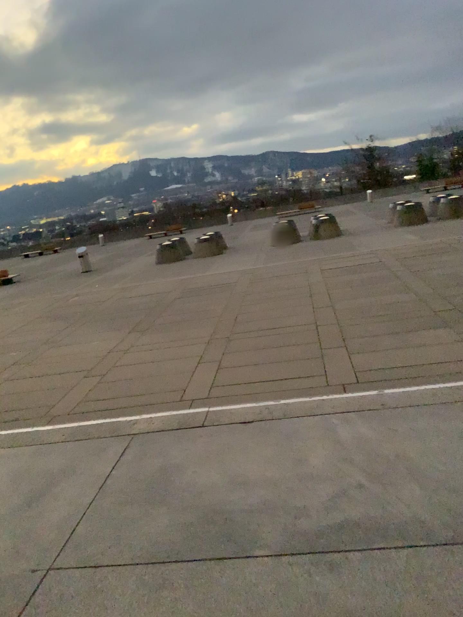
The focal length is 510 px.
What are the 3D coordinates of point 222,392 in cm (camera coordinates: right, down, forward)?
(-8, 80, 452)

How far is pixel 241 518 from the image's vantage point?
102 inches

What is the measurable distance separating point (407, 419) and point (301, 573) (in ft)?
4.89

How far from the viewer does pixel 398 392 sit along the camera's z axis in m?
3.61

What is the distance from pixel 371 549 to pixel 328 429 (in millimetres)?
1186

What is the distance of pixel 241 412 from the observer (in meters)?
3.89

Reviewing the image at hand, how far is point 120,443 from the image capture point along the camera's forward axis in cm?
365

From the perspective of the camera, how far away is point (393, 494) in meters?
2.57

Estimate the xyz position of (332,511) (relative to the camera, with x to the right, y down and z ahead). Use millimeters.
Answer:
(502, 1027, 2516)

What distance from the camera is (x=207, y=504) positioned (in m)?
2.76

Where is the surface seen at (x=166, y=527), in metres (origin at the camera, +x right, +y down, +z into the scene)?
(-0.33, 1.15, 2.61)

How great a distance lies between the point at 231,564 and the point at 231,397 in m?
2.15

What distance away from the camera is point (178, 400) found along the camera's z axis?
14.9 feet

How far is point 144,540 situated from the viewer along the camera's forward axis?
2.55 meters

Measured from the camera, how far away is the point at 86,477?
3.25 metres

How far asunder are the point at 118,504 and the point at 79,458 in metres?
0.74
